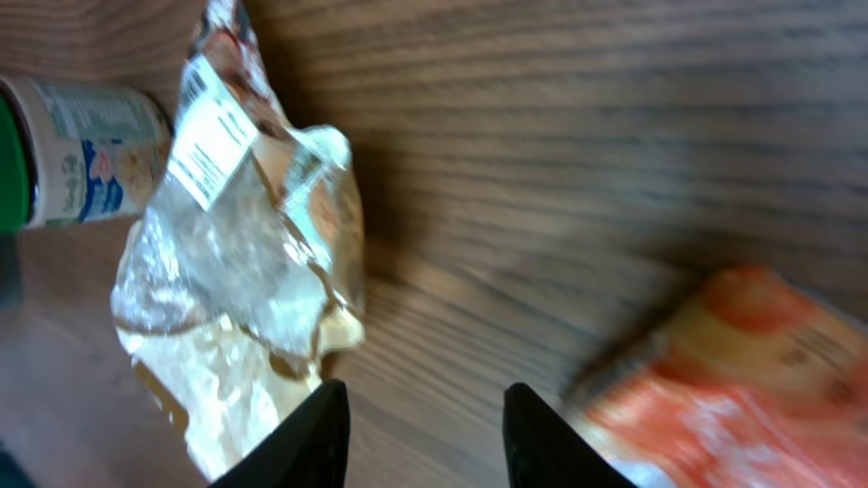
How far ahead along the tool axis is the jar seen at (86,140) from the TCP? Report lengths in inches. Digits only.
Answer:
5
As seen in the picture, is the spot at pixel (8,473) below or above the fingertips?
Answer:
below
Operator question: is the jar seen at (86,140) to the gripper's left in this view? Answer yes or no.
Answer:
yes
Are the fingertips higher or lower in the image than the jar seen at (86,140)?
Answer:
lower
